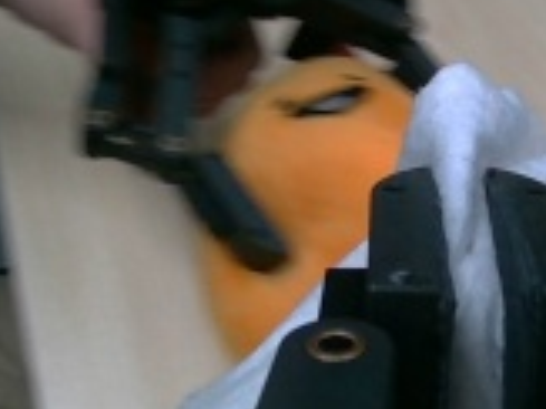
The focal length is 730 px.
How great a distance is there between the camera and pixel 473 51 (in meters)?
0.392

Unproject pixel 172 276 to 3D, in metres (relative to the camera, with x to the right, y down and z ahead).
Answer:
(-0.040, 0.029, 0.309)

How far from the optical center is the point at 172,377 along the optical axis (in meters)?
0.281

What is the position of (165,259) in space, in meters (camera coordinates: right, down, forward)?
(-0.043, 0.023, 0.315)

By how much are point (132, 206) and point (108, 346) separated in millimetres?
69

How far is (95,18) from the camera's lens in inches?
9.89

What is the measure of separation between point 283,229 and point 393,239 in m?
0.142

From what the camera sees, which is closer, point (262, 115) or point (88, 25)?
point (262, 115)

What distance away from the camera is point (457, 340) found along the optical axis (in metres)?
0.085

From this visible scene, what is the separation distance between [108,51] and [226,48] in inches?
1.85

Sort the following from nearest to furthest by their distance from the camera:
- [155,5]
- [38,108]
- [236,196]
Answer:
[236,196] → [155,5] → [38,108]

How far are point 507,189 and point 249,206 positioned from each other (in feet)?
0.433

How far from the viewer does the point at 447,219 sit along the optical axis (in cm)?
9.2

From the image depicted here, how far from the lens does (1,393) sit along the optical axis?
0.382 metres

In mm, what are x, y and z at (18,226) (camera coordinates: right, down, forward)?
(-107, 9, 331)

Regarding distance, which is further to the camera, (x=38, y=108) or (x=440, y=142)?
(x=38, y=108)

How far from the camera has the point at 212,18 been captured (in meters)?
0.242

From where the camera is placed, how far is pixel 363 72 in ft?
0.807

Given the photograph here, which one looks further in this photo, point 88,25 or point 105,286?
point 105,286

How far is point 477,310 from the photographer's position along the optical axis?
8.5cm

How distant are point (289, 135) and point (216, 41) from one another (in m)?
0.046

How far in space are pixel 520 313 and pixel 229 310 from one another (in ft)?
0.517

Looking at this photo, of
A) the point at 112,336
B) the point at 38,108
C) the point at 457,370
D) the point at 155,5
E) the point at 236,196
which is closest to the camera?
the point at 457,370
